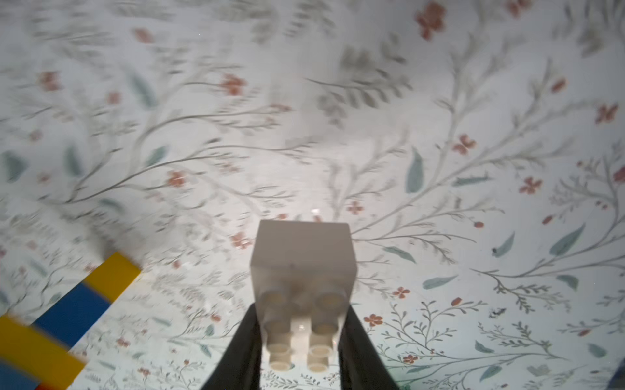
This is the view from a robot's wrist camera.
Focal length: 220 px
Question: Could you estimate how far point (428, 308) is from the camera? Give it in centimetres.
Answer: approx. 22.5 cm

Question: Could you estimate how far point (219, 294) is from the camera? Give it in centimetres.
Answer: approx. 24.2 cm

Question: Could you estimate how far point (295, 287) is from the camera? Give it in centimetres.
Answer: approx. 6.9 cm

